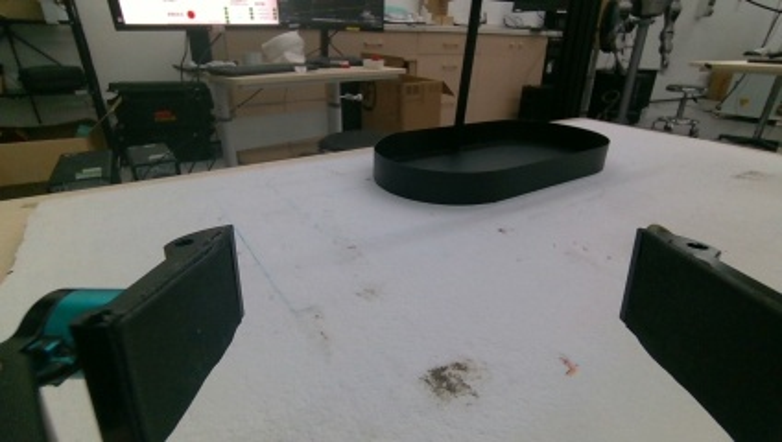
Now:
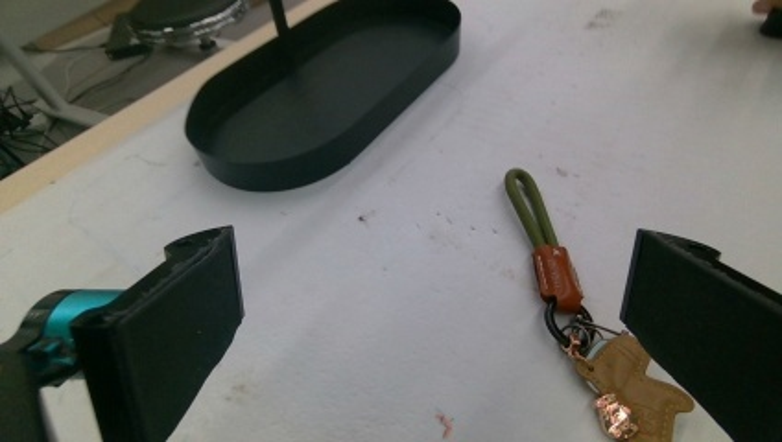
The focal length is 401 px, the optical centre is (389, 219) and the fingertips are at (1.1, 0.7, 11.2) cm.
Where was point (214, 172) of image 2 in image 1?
[382, 180]
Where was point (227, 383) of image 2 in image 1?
[361, 286]
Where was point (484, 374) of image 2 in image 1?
[616, 345]
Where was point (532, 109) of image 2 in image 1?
[674, 207]
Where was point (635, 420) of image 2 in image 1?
out of view
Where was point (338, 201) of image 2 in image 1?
[481, 218]
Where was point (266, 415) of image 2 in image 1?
[389, 312]
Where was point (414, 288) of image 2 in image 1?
[546, 276]
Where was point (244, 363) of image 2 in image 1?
[378, 279]
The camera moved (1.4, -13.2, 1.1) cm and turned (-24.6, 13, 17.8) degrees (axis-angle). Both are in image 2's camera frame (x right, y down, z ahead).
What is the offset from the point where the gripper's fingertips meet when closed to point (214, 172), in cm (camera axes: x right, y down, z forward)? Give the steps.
Match in image 1: (382, 180)
Lens distortion: small
Corrected for the turn = (382, 180) rotated by (24.6, -13, -17.8) degrees = (236, 4)
Parallax in y = 4 − 172 = -168 px
Pixels from centre = 4 − 219 = -215 px
Depth = (focal length × move down − pixels from centre × move ahead) / parallax = (401 × (-13.2) − (-215) × 1.1) / (-168) = (-5293.2 − (-236.5)) / (-168) = -5056.7 / (-168) = 30.1 cm
Right of the camera = (x − centre x) × depth / focal length = (214 − 389) × 30.1 / 401 = -13.1 cm
Down from the camera = (y − centre y) × depth / focal length = (172 − 219) × 30.1 / 401 = -3.5 cm
From the fingertips = (right, down, depth) − fingertips = (-13.1, -3.5, 30.1) − (1.1, 0.7, 11.2) = (-14.2, -4.2, 18.9) cm
Between the fingers? no
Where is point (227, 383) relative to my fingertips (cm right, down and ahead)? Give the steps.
Match in image 1: (361, 286)
Lens distortion: small
Corrected for the turn = (361, 286) rotated by (24.6, -13, -17.8) degrees = (261, 133)
Parallax in y = 133 − 383 = -250 px
Pixels from centre = 133 − 219 = -86 px
Depth = (focal length × move down − pixels from centre × move ahead) / parallax = (401 × (-13.2) − (-86) × 1.1) / (-250) = (-5293.2 − (-94.6)) / (-250) = -5198.6 / (-250) = 20.8 cm
Right of the camera = (x − centre x) × depth / focal length = (227 − 389) × 20.8 / 401 = -8.4 cm
Down from the camera = (y − centre y) × depth / focal length = (383 − 219) × 20.8 / 401 = 8.5 cm
From the fingertips = (right, down, depth) − fingertips = (-8.4, 8.5, 20.8) − (1.1, 0.7, 11.2) = (-9.5, 7.8, 9.6) cm
Between the fingers? no
